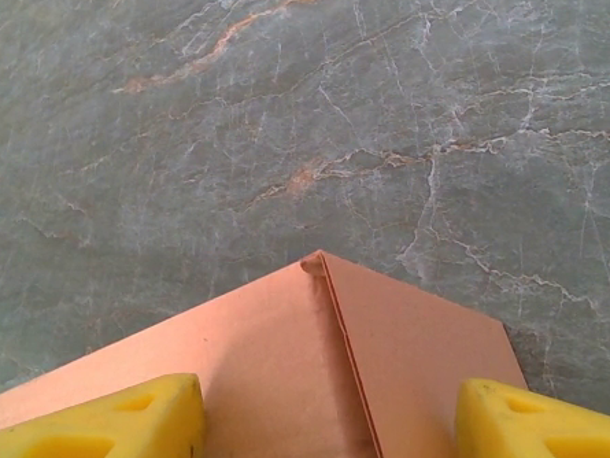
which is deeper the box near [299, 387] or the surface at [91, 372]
the surface at [91, 372]
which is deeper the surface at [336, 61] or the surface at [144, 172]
the surface at [144, 172]
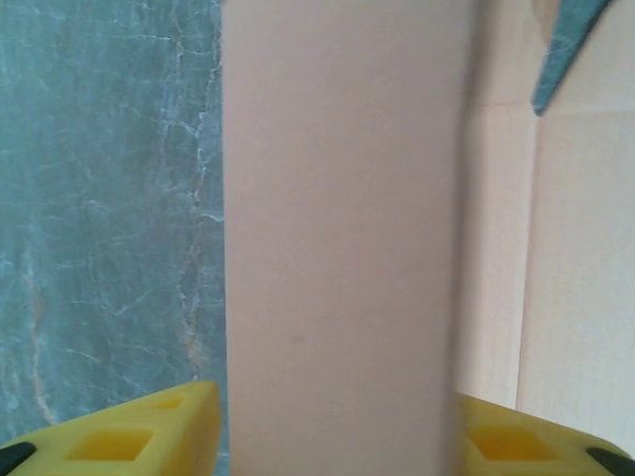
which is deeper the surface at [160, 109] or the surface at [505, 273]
the surface at [160, 109]
